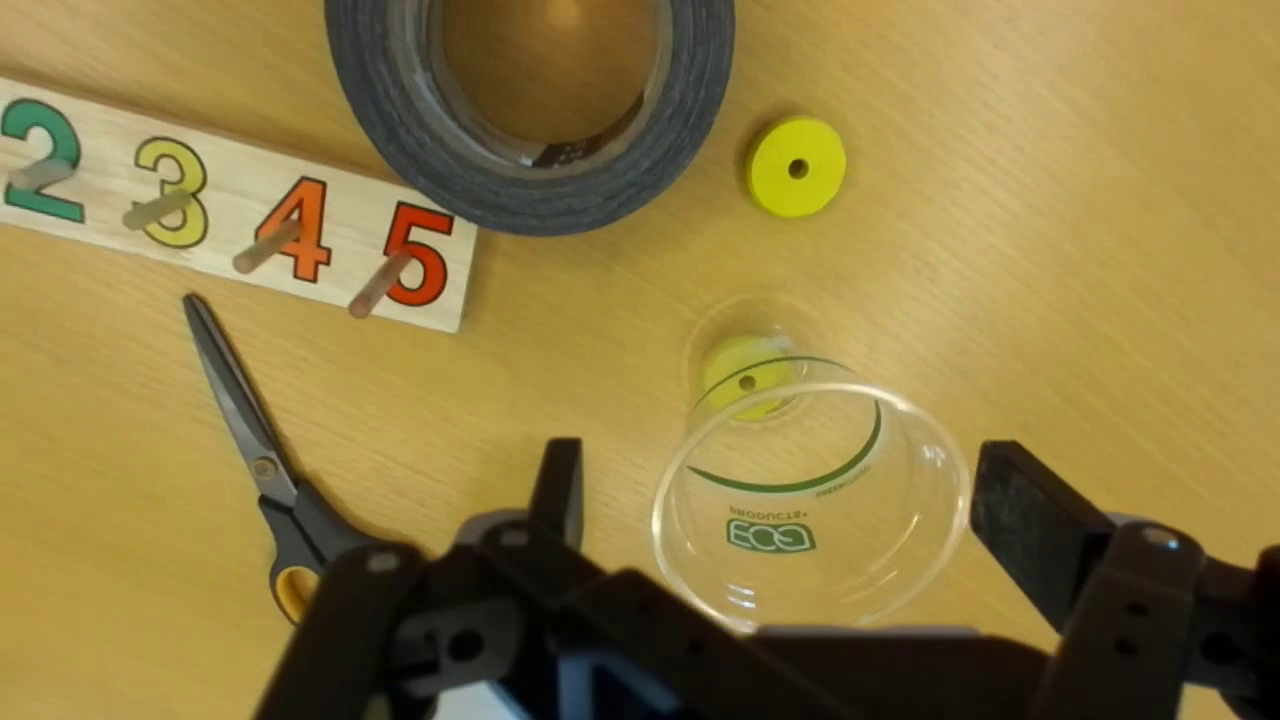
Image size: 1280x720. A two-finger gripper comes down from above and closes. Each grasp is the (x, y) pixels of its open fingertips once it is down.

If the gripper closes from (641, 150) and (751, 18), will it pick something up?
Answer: No

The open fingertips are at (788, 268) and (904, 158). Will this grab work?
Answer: No

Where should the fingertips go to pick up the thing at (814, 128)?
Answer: [[736, 221], [850, 102]]

